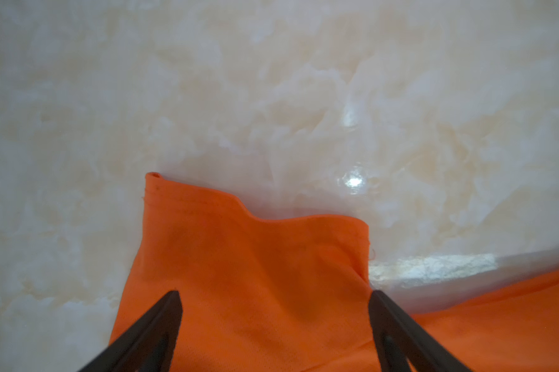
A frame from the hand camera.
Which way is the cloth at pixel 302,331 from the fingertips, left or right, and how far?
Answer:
Right 0.014 meters.
